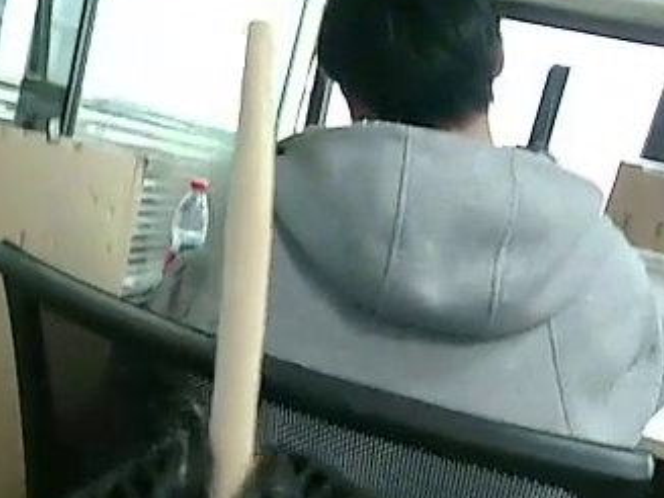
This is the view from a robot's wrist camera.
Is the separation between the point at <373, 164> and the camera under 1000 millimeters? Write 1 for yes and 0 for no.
1
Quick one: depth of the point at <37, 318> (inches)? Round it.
About 26 inches
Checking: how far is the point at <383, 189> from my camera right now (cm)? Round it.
About 73 centimeters
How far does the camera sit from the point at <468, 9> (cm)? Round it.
About 82 centimeters
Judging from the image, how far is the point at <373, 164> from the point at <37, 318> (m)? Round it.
About 0.29 meters
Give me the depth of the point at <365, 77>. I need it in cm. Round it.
About 83 centimeters
